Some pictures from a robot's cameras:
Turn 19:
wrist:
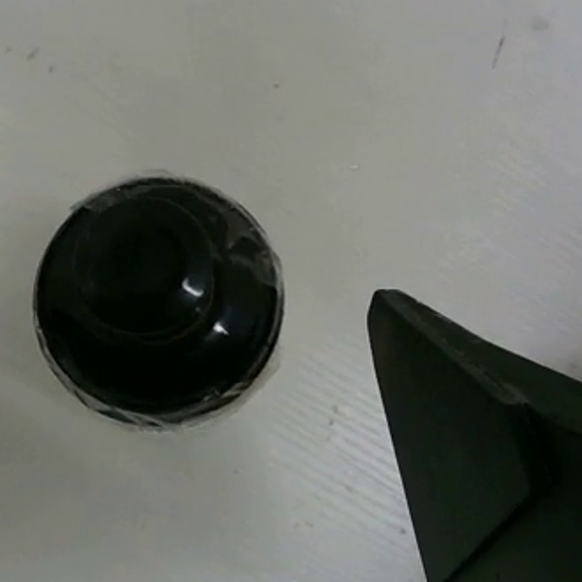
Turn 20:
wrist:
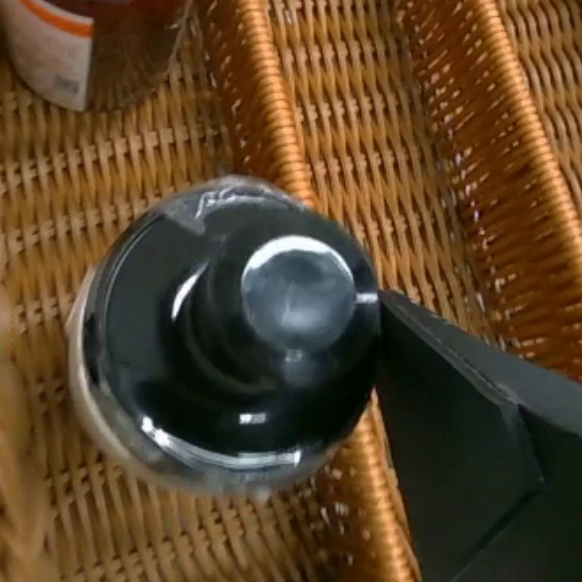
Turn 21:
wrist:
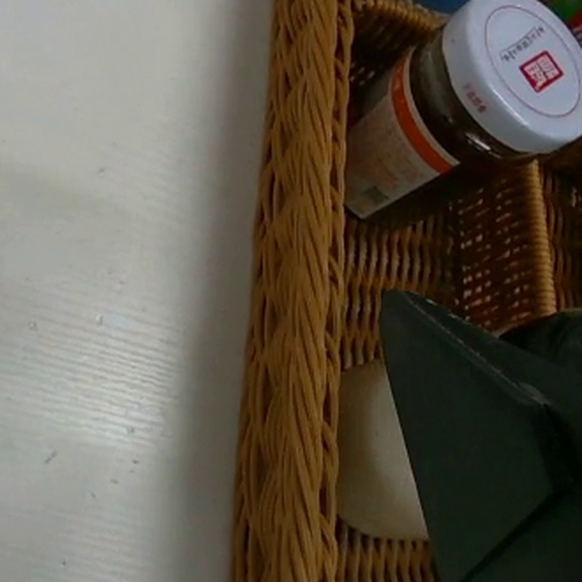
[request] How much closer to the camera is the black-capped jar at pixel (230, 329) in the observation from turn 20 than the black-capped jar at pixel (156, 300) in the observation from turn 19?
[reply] 2.3 centimetres
